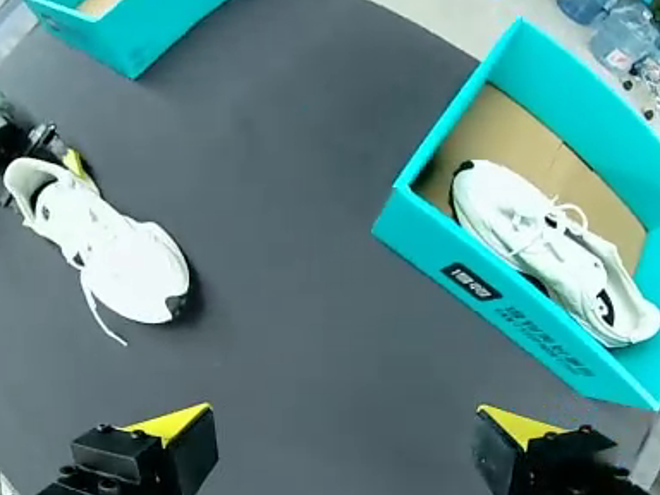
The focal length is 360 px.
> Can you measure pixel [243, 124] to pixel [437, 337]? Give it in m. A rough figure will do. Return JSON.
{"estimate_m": 0.35}
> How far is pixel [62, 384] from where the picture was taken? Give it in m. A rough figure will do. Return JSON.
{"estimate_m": 0.36}
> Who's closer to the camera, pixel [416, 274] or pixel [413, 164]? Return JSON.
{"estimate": "pixel [413, 164]"}
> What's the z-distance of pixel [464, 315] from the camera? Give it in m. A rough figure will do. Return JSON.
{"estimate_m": 0.39}
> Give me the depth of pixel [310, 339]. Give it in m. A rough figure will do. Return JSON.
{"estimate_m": 0.38}
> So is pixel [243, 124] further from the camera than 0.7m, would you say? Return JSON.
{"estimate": false}
